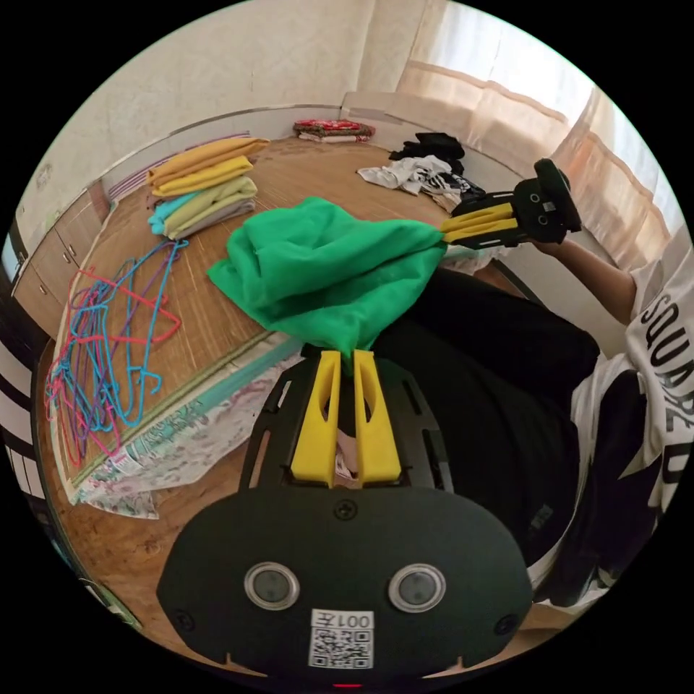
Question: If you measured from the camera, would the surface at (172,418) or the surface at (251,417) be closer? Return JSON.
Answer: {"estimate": "surface at (172,418)"}

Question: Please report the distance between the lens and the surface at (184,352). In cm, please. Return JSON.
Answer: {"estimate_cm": 24.1}

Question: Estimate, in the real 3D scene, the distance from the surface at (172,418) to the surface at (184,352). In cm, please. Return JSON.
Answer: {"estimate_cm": 9.7}

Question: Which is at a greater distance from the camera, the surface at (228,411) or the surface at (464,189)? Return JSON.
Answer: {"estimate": "surface at (464,189)"}

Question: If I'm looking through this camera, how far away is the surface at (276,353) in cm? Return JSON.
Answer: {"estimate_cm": 28.5}

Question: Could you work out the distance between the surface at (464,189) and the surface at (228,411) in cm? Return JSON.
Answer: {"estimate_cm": 107.6}

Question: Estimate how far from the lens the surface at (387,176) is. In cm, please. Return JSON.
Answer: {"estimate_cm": 59.0}

